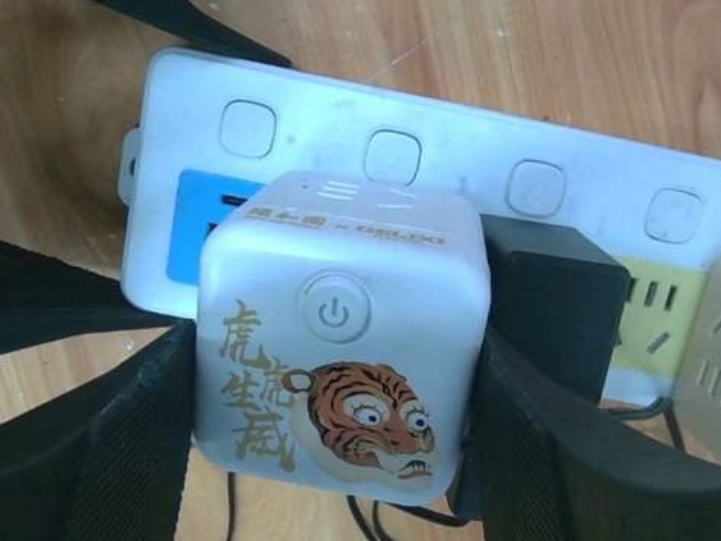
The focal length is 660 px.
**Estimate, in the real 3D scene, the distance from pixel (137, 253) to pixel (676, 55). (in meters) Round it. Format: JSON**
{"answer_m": 0.18}

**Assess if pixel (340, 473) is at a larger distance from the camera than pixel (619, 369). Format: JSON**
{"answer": false}

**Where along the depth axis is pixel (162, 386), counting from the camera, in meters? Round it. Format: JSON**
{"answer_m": 0.12}

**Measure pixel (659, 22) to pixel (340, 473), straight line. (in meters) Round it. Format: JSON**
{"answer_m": 0.17}

